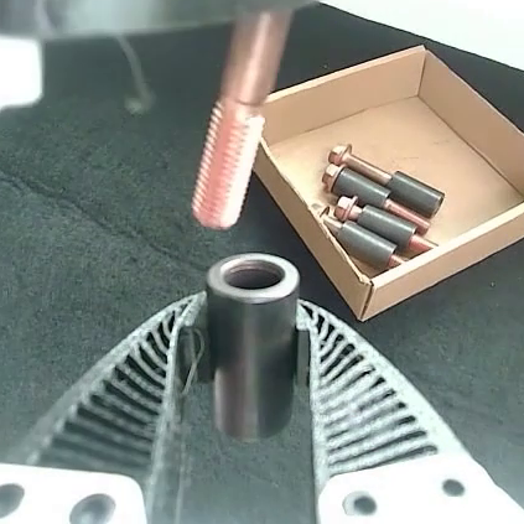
[INFO] true width of the upright sleeve located at [252, 357]: 0.020 metres
[INFO] real length of the upright sleeve located at [252, 357]: 0.044 metres
[INFO] range to the upright sleeve located at [252, 357]: 0.121 metres
